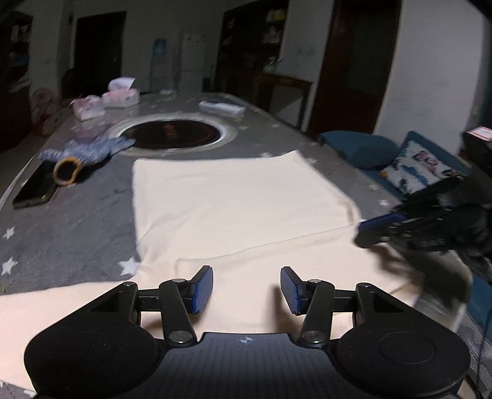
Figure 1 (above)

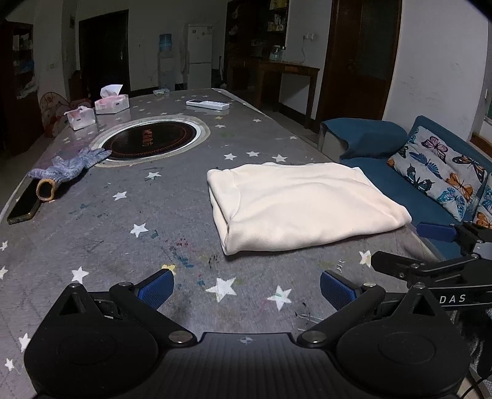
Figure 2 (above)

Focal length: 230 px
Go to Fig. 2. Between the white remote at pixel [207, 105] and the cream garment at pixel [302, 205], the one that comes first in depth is the cream garment.
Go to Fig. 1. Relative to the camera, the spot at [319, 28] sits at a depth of 1825 mm.
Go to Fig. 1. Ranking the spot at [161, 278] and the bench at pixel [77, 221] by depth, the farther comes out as the bench at pixel [77, 221].
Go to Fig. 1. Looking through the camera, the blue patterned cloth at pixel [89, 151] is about 314 mm away.
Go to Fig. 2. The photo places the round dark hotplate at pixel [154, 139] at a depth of 478 mm.
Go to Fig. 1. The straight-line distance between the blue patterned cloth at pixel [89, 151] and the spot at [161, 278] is 302 mm.
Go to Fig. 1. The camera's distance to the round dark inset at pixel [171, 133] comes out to 473 mm.
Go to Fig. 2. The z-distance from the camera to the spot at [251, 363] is 49 mm.
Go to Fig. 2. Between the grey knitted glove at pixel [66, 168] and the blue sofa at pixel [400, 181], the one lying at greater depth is the blue sofa.
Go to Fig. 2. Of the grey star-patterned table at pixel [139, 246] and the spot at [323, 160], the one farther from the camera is the spot at [323, 160].
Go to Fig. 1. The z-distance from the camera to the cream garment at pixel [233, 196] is 282 mm.
